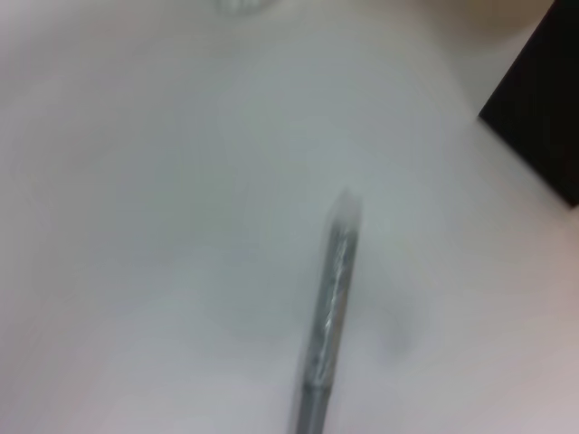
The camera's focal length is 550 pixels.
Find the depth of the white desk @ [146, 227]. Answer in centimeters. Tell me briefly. Roughly 28.5 centimeters.
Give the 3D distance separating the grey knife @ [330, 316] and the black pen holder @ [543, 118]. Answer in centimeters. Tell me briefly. Estimated: 13.4 centimeters.
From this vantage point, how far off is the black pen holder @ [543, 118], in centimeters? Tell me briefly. About 25.2 centimeters from the camera.
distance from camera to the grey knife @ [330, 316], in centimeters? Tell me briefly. Somewhere near 26.3 centimeters.
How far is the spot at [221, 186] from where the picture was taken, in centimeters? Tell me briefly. 29.2 centimeters, roughly.
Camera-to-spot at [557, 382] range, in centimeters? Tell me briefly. 25.7 centimeters, roughly.
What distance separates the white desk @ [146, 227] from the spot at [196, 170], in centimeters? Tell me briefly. About 4.0 centimeters.
